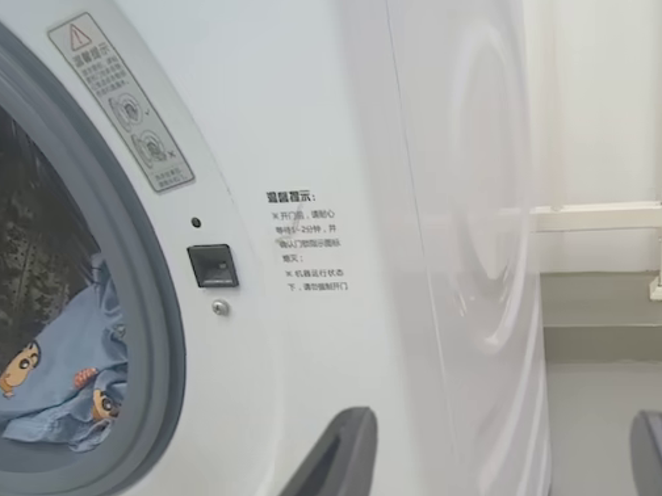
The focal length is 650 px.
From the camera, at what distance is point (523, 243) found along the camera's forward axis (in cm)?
61.7

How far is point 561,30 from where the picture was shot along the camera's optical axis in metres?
1.125

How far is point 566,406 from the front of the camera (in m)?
0.979

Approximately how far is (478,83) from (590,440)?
63.8 cm

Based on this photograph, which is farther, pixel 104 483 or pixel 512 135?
pixel 512 135

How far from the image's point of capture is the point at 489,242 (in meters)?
0.482

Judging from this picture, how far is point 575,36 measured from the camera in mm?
1117

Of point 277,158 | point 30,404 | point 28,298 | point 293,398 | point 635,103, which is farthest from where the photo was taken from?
point 635,103

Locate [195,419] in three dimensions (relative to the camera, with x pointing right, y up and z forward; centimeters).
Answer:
(-8.0, -10.2, 40.4)

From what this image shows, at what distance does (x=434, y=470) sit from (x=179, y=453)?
0.548 feet

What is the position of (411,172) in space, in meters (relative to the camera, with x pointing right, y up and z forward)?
(0.041, 0.037, 0.333)

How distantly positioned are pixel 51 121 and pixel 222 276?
106 mm

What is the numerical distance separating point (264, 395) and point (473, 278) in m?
0.159

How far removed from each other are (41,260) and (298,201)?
1.300 feet

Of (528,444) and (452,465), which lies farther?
(528,444)

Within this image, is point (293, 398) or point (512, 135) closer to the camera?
point (293, 398)

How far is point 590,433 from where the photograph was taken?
89.4 cm

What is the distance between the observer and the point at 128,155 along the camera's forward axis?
358 millimetres

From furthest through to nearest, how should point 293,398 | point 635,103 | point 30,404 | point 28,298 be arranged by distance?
point 635,103
point 28,298
point 30,404
point 293,398

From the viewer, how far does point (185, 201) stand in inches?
13.86

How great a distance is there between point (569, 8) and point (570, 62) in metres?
0.082

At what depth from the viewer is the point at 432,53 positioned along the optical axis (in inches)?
14.37

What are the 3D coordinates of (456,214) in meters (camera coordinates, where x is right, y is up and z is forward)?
(0.076, 0.021, 0.401)
